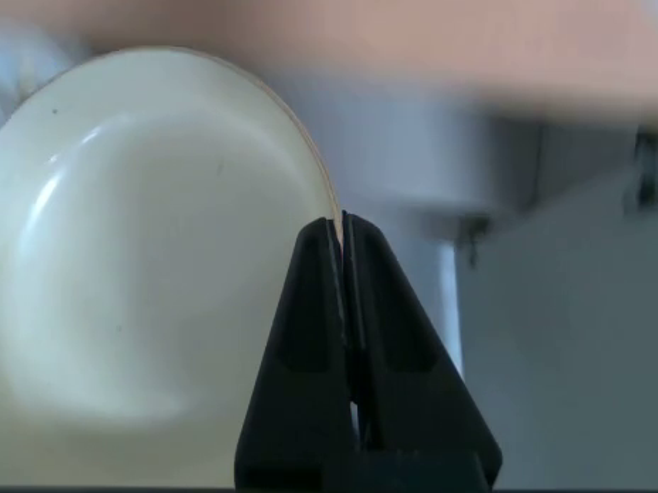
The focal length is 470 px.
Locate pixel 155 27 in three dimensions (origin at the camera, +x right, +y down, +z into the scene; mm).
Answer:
(-81, -103, 211)

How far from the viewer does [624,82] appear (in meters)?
0.19

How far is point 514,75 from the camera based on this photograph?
197 millimetres

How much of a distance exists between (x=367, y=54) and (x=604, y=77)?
0.318 ft

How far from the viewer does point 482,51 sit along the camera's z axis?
0.650 feet

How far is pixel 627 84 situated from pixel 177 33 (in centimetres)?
19.5

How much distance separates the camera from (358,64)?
20.2 centimetres

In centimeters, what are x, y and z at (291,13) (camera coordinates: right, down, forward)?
(-1.7, -10.5, 20.6)

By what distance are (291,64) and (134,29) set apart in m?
0.08

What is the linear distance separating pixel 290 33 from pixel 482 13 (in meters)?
0.08

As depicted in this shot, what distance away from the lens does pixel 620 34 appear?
195mm

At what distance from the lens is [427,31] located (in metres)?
0.20

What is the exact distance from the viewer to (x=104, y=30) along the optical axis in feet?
0.70

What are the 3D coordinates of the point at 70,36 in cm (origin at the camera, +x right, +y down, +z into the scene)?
(-12.5, -10.2, 21.5)

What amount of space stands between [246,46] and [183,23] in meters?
0.03

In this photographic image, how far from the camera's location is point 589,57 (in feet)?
0.64

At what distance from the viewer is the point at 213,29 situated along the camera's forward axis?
0.21 m
